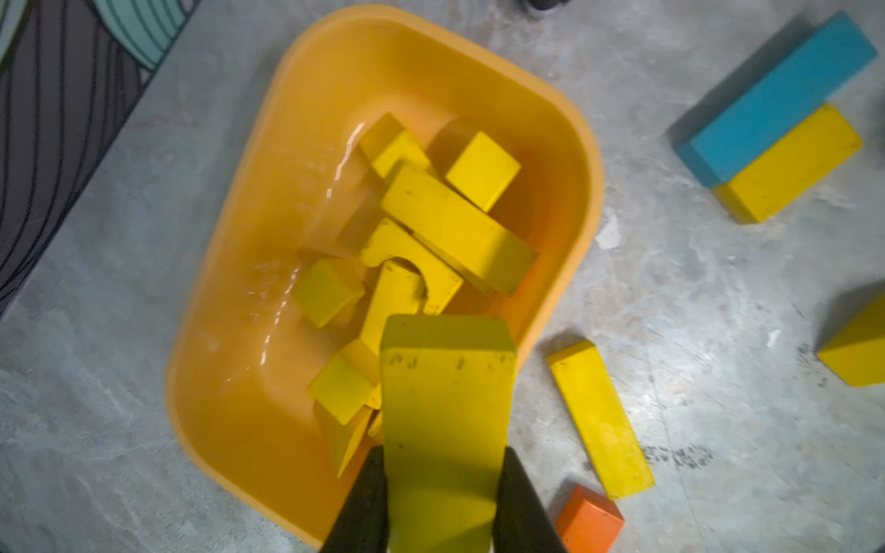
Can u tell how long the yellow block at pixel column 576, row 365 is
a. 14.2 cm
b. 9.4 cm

b

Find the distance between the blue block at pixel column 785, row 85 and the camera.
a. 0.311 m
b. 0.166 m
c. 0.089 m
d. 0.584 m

b

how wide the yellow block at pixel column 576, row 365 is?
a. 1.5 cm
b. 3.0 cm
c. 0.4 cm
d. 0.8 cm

b

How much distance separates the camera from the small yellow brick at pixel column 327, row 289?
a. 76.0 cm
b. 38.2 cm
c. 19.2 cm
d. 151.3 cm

c

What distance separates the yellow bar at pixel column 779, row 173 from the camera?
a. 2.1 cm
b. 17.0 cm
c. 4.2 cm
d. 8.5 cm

b

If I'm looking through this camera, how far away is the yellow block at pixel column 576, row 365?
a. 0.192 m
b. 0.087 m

a

